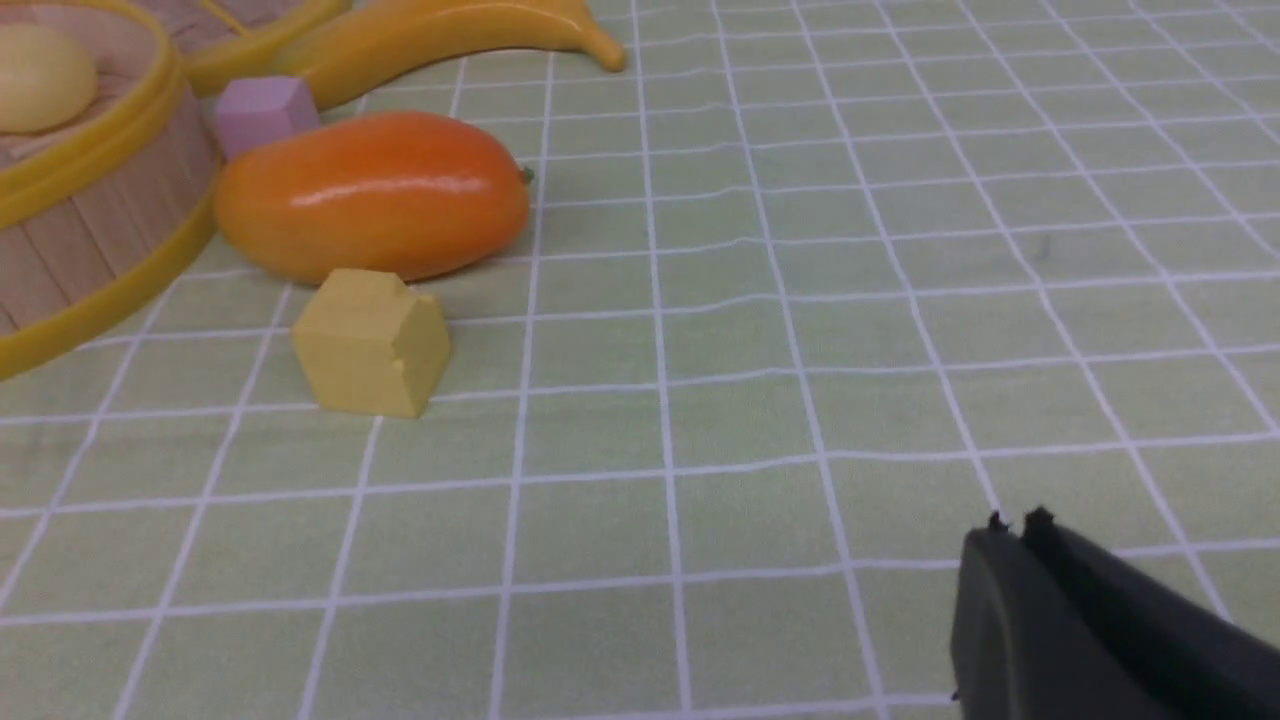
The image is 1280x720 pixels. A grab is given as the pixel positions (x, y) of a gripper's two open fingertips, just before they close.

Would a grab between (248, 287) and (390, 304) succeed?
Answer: No

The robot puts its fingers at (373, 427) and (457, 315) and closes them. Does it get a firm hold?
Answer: Yes

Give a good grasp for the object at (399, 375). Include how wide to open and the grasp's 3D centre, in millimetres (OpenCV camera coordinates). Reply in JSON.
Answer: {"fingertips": [[293, 414], [453, 310]], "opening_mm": 67, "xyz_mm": [-97, -6, 312]}

